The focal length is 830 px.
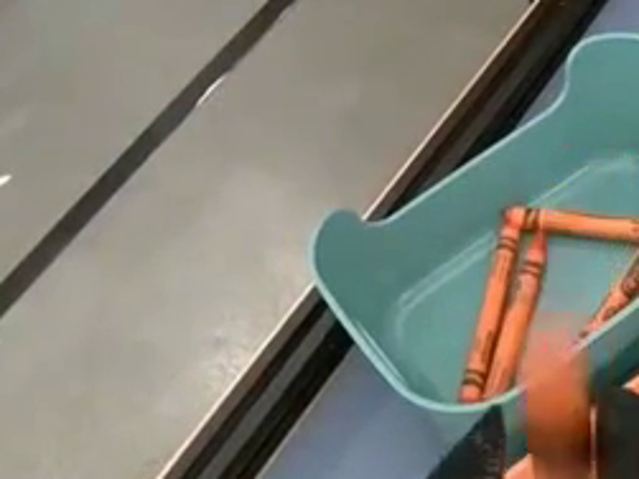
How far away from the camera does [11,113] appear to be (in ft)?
6.747

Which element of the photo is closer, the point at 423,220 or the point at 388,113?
the point at 423,220

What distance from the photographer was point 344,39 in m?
1.812

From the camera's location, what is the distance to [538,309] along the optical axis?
12.16 inches

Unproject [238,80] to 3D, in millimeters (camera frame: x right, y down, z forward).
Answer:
(-165, -340, 1849)

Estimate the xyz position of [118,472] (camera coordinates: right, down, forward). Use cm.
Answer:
(-31.3, 37.2, 135.7)

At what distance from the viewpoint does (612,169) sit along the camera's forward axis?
0.333 meters

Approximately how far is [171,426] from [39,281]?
481mm

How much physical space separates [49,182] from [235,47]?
49.4 cm

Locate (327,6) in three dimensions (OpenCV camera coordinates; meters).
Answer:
(0.026, -0.520, 1.901)

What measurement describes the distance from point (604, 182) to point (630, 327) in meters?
0.107

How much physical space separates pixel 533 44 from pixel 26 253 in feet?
4.986

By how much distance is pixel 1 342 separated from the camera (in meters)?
1.621

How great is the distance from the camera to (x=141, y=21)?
2.107 metres

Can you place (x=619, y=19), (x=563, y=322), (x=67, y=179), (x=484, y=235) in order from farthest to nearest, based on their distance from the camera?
(x=67, y=179), (x=619, y=19), (x=484, y=235), (x=563, y=322)

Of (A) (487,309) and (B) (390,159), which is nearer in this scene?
(A) (487,309)

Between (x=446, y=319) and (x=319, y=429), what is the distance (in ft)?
0.213

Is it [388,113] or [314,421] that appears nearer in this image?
[314,421]

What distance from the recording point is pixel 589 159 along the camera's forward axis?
0.335m

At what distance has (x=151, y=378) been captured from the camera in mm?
1449

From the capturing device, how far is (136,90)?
195.1cm

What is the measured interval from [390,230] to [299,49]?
5.184 ft

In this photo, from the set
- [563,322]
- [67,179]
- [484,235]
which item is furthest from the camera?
[67,179]
